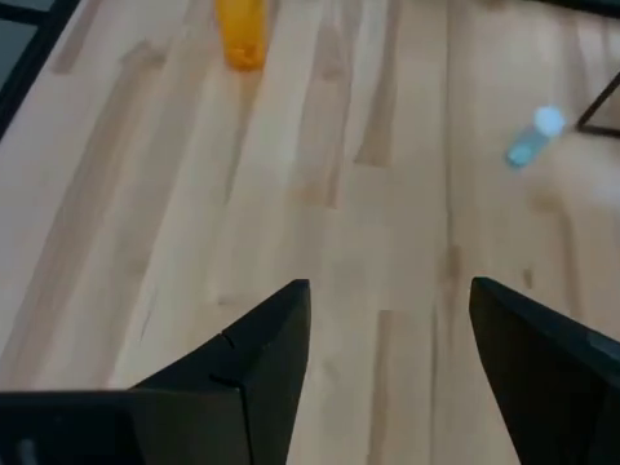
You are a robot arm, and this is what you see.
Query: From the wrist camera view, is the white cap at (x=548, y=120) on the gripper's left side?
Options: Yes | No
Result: No
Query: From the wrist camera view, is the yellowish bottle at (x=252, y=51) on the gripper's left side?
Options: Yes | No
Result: Yes
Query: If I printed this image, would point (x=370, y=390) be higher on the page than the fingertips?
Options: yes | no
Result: no
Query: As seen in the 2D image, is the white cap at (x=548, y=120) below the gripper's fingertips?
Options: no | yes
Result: no
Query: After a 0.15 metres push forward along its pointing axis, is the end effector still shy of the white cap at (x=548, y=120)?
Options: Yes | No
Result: Yes
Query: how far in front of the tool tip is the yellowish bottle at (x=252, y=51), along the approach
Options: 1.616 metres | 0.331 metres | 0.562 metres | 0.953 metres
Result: 0.331 metres
